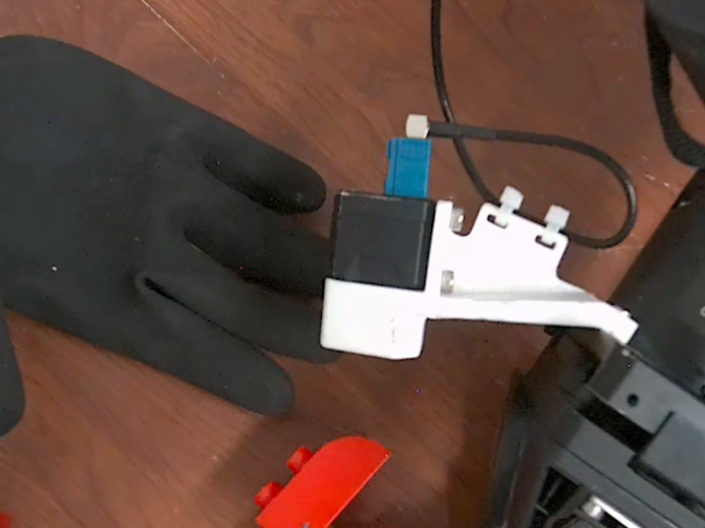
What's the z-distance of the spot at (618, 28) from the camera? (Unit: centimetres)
34.6 cm or so.
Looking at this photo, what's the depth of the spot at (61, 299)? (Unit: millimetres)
I'd say 255 mm.
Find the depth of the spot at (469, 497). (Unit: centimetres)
Roughly 26.4 cm from the viewpoint.
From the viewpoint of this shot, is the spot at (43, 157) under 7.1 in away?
No
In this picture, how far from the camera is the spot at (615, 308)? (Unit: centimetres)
The camera is 18.6 cm from the spot at (615, 308).
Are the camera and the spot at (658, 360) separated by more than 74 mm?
Yes
